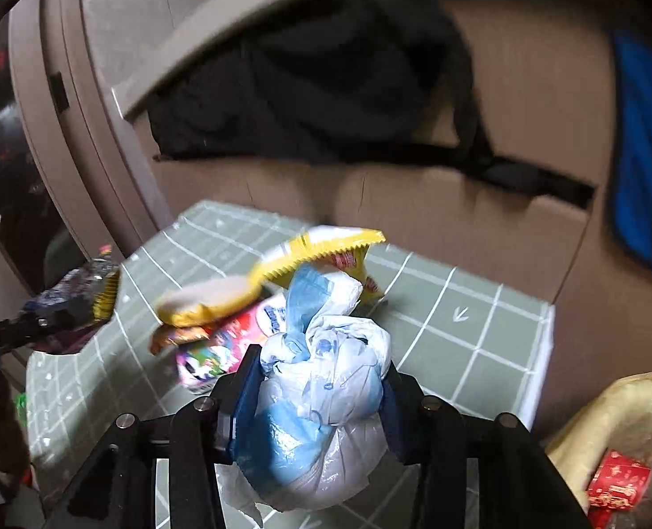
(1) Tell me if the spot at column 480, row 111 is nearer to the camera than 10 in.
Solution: Yes.
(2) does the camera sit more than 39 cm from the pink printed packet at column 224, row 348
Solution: No.
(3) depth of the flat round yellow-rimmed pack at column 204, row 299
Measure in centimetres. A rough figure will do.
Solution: 21 cm.
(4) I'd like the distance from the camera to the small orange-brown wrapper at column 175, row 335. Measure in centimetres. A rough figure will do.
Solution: 20 cm.
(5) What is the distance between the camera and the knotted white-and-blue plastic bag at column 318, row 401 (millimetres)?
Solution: 80 mm.
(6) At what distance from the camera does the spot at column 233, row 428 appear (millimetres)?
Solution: 64 mm.
